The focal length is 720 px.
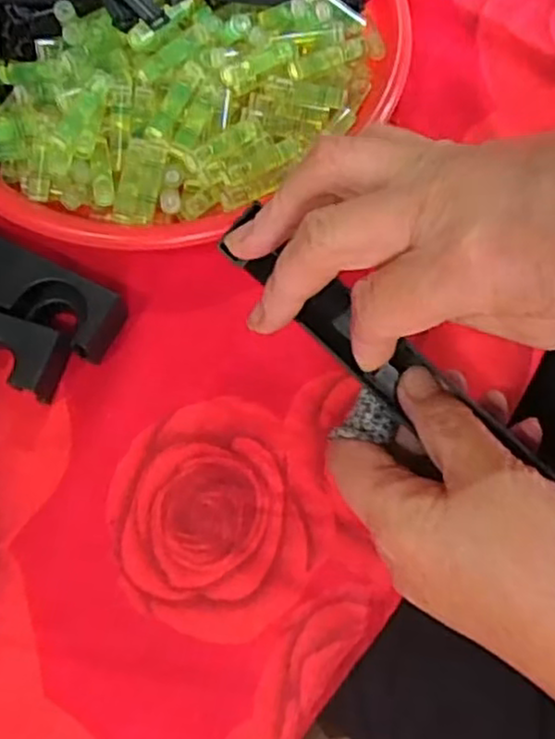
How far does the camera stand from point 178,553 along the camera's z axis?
311 mm

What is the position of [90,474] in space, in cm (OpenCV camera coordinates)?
(-8.3, 4.6, 32.1)

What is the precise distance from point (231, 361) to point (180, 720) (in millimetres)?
148

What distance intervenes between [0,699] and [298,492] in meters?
0.145

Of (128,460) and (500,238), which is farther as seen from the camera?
(128,460)

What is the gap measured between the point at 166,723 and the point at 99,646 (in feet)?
0.131

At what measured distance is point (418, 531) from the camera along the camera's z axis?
0.794ft

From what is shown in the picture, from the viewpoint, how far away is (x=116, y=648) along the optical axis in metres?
0.301

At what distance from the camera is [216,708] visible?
0.959ft

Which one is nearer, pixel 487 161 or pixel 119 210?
pixel 487 161

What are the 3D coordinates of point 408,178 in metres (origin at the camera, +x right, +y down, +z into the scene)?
(0.042, -0.062, 0.229)

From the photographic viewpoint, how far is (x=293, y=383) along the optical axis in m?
0.331

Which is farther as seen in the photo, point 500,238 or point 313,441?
point 313,441

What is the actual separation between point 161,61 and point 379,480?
0.219 m

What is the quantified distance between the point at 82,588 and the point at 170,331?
0.386 feet

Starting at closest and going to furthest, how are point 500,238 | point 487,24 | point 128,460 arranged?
1. point 500,238
2. point 128,460
3. point 487,24

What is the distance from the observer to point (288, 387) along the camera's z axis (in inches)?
13.01

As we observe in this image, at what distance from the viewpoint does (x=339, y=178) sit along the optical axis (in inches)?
9.44

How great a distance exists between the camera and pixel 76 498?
1.044ft

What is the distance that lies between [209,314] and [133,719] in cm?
17.0

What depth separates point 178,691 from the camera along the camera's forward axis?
29.5 centimetres

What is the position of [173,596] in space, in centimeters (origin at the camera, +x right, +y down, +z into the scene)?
(-4.3, 9.3, 30.6)

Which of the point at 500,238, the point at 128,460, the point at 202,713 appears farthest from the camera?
the point at 128,460
